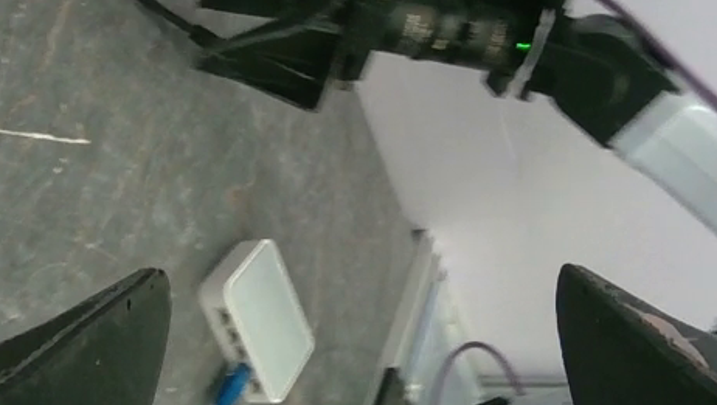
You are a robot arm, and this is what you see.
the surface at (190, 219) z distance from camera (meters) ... 0.446
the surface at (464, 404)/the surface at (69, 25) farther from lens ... surface at (464, 404)
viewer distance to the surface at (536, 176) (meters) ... 0.760
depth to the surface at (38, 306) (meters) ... 0.335
